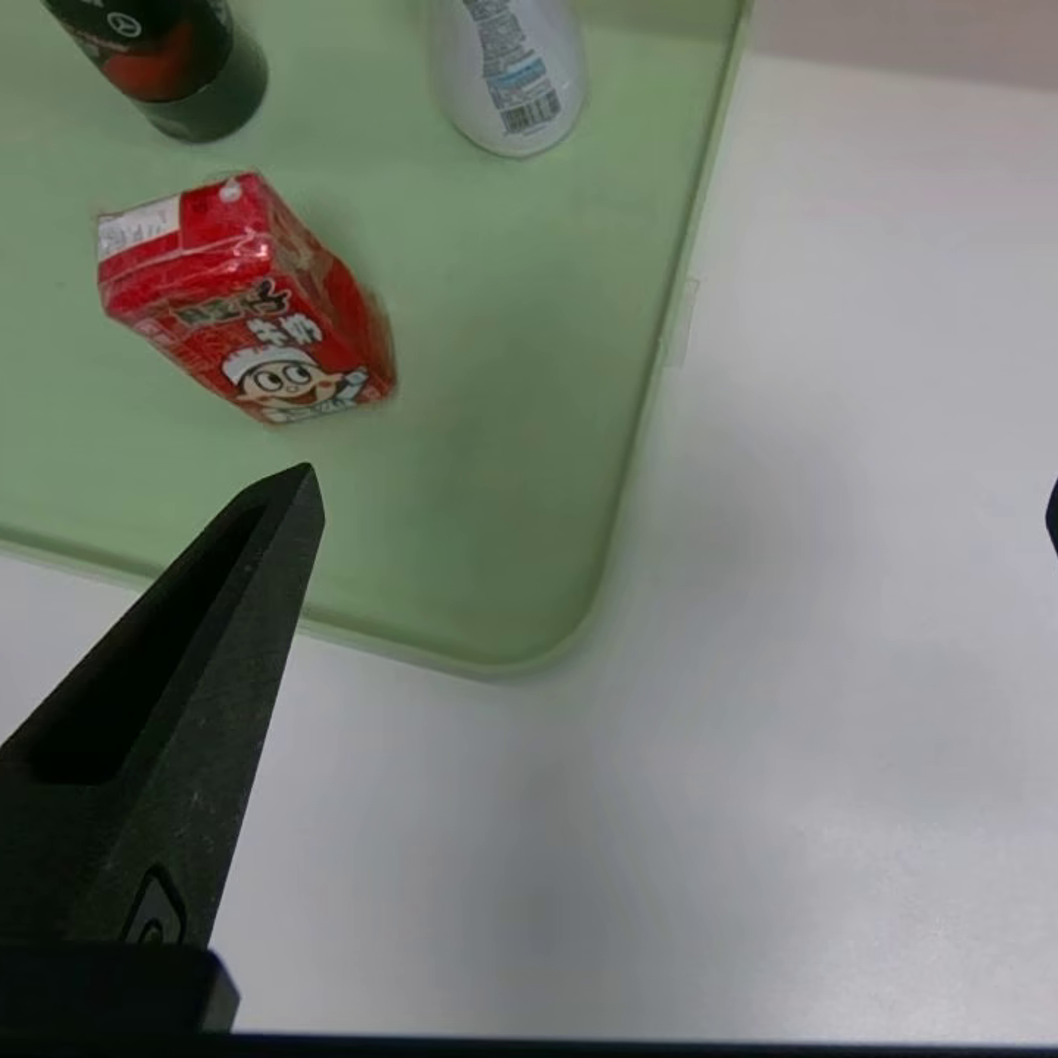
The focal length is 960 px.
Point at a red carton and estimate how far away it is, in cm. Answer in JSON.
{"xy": [229, 288], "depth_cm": 24.0}
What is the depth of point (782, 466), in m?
0.299
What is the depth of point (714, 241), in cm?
31.6
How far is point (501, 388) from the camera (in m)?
0.315
